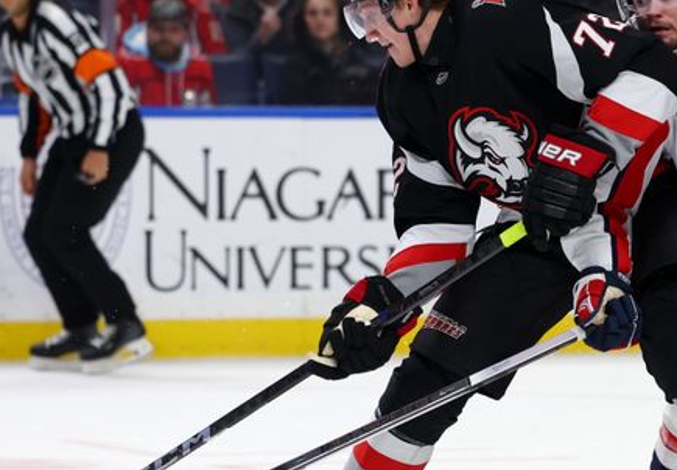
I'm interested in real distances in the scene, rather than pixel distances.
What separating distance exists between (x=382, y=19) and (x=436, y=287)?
1.41ft

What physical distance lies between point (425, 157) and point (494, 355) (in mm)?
393

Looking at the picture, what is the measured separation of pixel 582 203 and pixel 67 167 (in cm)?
874

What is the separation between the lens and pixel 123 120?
1509cm

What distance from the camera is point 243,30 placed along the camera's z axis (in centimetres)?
1669

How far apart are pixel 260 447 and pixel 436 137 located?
409cm

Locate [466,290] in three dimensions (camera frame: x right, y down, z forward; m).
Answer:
(0.20, 0.09, 6.86)

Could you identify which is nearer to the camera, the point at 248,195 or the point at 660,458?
the point at 660,458

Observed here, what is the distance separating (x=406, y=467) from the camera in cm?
693

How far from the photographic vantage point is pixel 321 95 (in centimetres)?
1642

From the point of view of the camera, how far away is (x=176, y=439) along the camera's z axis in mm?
11258

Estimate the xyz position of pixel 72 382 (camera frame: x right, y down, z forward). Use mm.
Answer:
(-878, 486, 14466)

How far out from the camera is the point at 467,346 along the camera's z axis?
6.76 meters

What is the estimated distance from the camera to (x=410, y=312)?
684 centimetres

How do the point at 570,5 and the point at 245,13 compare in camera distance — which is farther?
the point at 245,13

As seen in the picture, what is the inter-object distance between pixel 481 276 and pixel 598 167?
1.59 feet

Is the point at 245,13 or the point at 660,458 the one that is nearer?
the point at 660,458

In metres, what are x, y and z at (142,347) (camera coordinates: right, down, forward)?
(-0.68, 0.39, 15.18)

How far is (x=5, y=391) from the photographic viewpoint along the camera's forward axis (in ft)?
45.0

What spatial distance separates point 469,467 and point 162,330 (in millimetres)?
6079

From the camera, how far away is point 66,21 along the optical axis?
48.9ft
